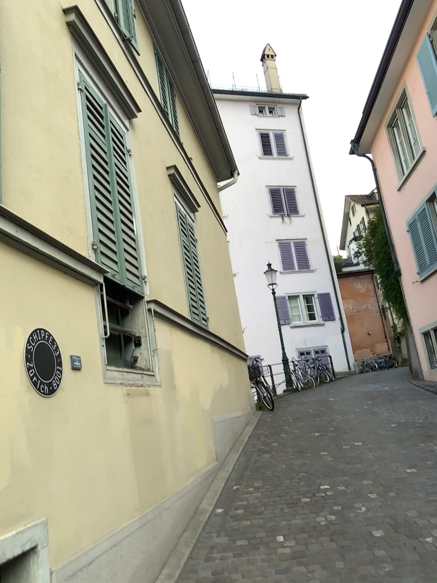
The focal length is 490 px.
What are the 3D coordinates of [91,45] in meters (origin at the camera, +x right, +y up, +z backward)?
(-1.06, 2.02, -4.04)

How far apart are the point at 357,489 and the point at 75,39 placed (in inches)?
178

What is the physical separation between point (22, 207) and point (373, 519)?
3.41 metres

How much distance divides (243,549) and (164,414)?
121cm

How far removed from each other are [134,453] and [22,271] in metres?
1.56

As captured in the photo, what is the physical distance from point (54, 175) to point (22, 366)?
129cm

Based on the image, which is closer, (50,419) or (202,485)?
(50,419)

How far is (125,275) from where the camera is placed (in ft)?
13.3

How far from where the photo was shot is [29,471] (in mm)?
2160

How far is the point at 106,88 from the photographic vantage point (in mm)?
4320

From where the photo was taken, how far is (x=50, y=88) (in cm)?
315

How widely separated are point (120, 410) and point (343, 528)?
6.42 ft

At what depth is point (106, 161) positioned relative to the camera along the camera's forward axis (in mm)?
4012

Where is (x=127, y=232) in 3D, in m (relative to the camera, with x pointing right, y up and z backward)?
(-0.80, 0.50, -4.26)

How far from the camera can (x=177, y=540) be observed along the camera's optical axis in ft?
12.2

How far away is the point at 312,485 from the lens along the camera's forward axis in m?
4.80

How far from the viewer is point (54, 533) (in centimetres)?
223

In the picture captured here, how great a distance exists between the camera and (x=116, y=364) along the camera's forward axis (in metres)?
3.71

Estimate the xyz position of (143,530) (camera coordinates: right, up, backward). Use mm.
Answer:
(-486, -1540, -3123)
